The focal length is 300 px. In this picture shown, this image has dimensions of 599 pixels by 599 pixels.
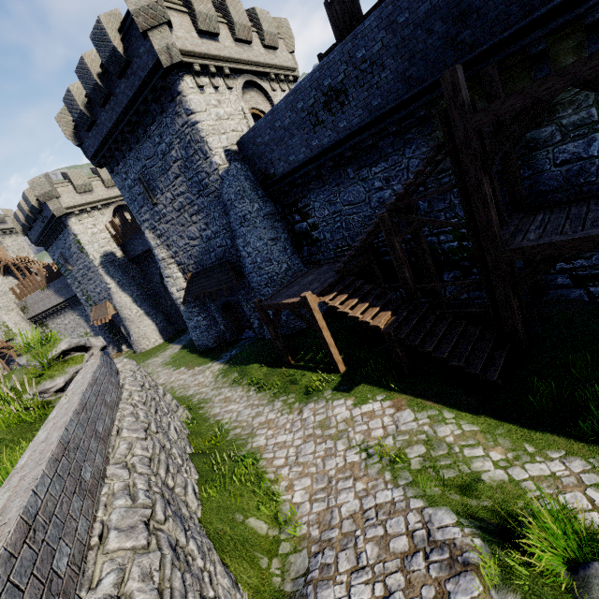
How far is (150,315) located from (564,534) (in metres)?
31.6

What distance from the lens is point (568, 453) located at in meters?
5.43

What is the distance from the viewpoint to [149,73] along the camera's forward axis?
13578 millimetres

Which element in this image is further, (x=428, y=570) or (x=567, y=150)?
(x=567, y=150)

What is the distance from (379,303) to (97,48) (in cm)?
1718

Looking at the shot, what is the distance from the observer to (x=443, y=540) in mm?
4492

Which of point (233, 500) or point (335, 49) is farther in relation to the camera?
point (335, 49)

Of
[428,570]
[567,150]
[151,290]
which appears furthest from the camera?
[151,290]

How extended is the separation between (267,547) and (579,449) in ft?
20.4

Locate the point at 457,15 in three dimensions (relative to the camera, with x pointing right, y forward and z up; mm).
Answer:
(4134, 7852, 7447)

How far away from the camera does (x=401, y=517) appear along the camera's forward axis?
5.24 meters

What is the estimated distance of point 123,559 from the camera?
11.1ft

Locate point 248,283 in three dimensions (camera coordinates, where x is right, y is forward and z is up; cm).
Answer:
(-299, 1758, 96)

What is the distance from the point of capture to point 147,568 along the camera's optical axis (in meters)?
3.40

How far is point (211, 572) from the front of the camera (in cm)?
463

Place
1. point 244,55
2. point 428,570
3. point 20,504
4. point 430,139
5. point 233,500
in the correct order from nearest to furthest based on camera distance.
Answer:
point 20,504 → point 428,570 → point 233,500 → point 430,139 → point 244,55

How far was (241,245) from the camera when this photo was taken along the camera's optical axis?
15.7 metres

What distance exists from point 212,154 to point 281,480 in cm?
1406

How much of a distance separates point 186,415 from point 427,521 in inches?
386

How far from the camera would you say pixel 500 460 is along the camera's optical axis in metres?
5.77

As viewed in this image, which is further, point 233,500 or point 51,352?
point 51,352

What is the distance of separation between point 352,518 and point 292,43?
81.6ft

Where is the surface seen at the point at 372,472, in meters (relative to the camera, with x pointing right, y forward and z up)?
(1.61, 6.57, -3.79)
